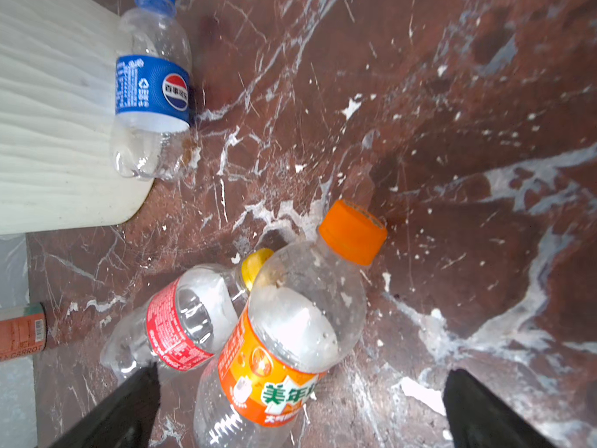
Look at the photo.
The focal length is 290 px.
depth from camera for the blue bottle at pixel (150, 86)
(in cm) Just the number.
22.4
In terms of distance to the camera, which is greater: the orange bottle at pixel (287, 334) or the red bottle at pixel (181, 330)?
red bottle
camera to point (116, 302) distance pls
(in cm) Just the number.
35.9
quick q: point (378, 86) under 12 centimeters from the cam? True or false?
False
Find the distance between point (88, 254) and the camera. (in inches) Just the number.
15.9
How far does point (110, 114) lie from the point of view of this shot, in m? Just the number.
0.250
